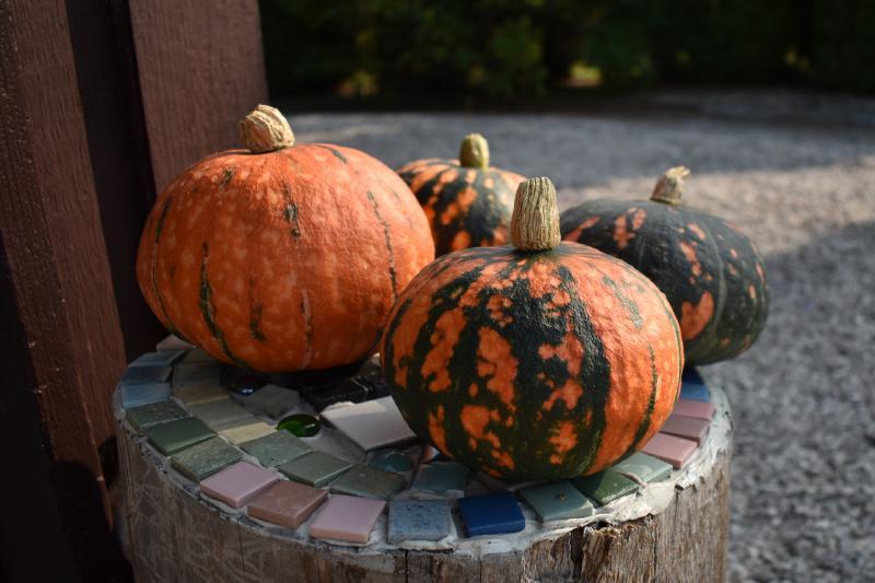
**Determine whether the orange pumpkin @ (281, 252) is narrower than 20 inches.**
yes

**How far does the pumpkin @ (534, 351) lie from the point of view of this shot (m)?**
0.65 metres

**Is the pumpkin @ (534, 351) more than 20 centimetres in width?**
no

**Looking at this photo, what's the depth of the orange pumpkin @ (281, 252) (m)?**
0.75 metres

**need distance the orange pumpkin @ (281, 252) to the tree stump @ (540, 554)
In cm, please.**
25 centimetres

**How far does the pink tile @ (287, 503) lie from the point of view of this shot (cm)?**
67 centimetres

